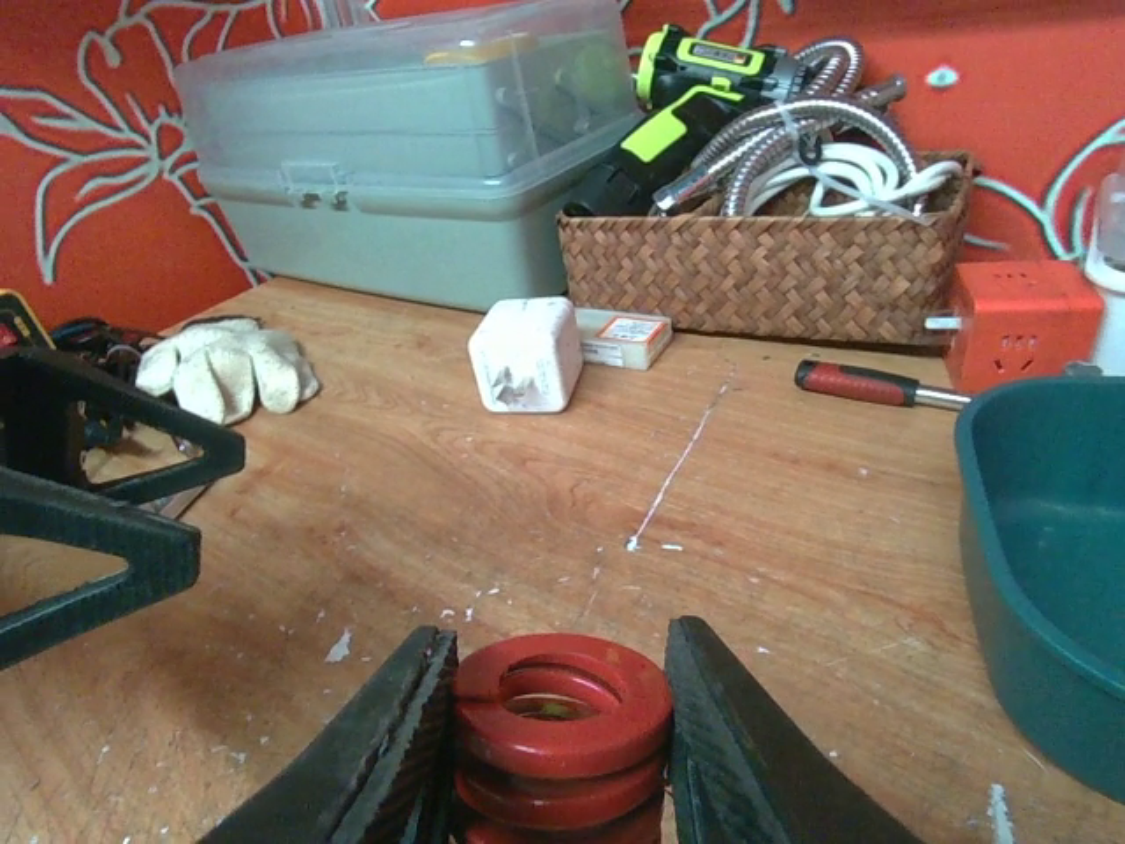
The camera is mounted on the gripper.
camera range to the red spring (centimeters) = 7.9
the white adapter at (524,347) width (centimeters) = 7.3
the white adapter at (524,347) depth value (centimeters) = 41.2
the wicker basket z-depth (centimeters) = 41.1
